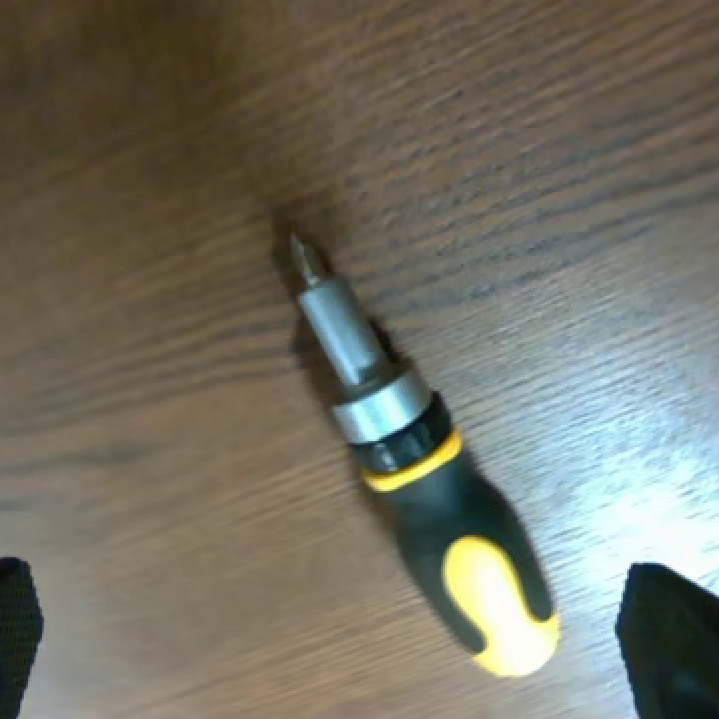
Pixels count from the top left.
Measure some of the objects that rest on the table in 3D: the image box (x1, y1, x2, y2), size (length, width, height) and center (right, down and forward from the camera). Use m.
1. black and yellow screwdriver: [290, 236, 559, 677]; [0.116, 0.027, 0.027]; [0.015, 0.024, 0.157] m

